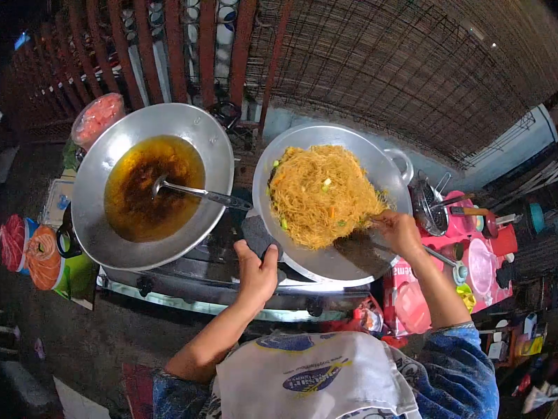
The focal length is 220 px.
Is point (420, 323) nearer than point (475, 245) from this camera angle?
Yes

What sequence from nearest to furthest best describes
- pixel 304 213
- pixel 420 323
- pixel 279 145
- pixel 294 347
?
pixel 294 347 < pixel 304 213 < pixel 279 145 < pixel 420 323

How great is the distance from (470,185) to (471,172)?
20.0 cm

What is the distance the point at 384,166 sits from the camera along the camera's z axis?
1.651 feet

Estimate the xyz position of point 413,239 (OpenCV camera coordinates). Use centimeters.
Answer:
(23.3, 5.1, 31.8)

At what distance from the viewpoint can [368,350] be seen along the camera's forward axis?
0.706 ft

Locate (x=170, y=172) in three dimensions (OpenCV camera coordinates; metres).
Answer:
(-0.255, -0.087, 0.454)

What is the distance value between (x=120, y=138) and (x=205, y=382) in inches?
21.42

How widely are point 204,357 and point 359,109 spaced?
4.516ft

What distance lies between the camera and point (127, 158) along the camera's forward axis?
0.44 metres

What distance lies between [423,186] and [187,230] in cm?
78.3

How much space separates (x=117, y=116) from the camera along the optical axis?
25.86 inches

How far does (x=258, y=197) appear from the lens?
1.337 feet

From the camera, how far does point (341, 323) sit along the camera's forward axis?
0.61m

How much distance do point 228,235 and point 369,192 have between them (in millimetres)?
349

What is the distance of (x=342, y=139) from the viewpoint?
52.1 cm

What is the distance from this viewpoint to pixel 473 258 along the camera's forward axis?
64.0 cm

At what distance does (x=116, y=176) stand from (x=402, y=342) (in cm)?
101.4

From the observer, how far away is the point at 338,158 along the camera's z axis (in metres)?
0.43

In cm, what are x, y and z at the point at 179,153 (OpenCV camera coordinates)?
(-23.9, -13.4, 46.4)

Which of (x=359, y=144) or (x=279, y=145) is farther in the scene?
(x=359, y=144)

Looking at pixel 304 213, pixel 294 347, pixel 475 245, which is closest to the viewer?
pixel 294 347
